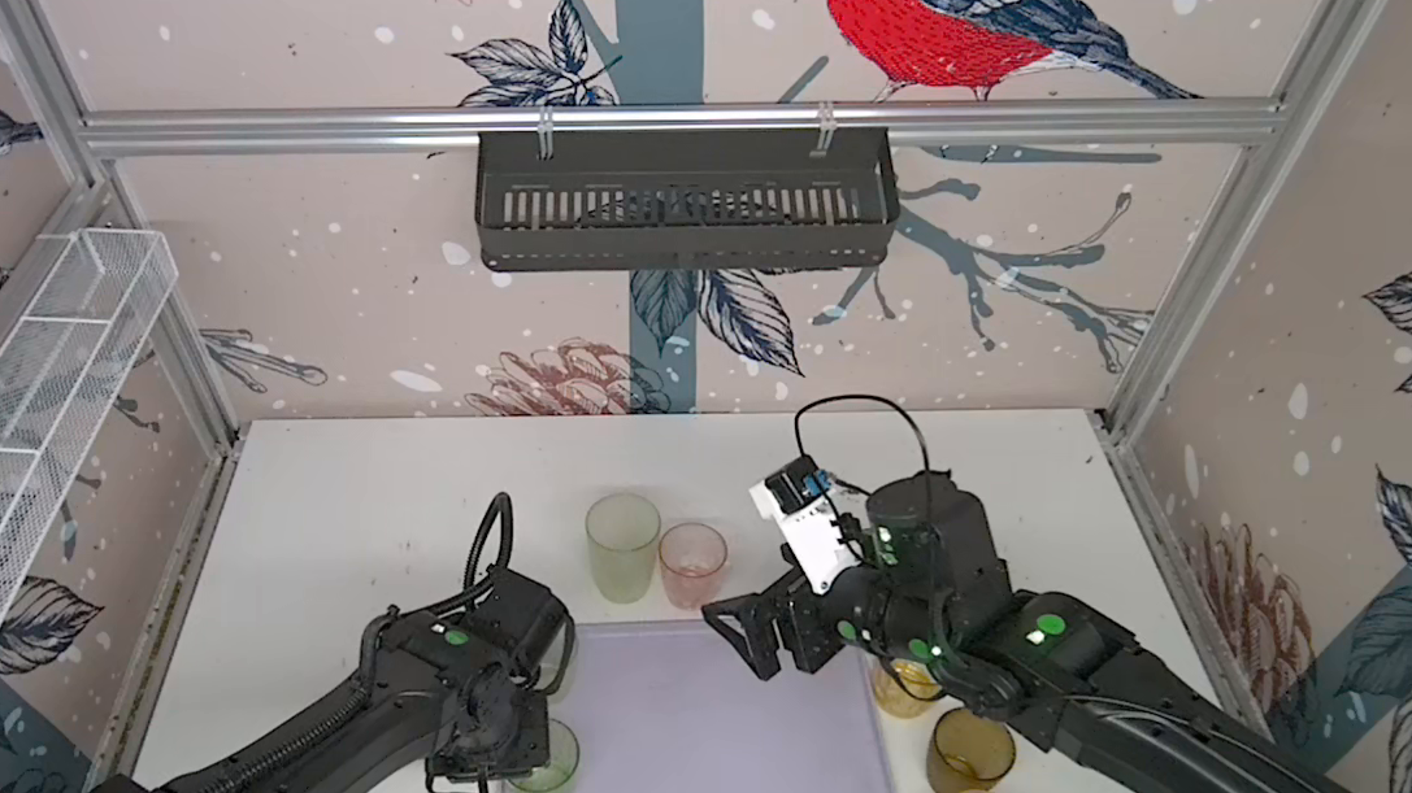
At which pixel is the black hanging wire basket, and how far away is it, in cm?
(547, 201), 95.2 cm
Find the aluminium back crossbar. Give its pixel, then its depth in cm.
(494, 127), 94.5 cm
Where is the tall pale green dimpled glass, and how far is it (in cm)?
(621, 530), 98.6 cm
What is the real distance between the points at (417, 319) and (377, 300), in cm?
5.2
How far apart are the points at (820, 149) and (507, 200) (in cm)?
31.6
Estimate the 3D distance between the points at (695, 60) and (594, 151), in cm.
13.1
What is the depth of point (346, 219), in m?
1.051
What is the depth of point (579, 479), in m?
1.223
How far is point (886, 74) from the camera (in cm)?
93.7
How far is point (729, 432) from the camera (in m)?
1.248
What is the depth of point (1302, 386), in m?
0.932
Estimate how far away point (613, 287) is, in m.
1.124
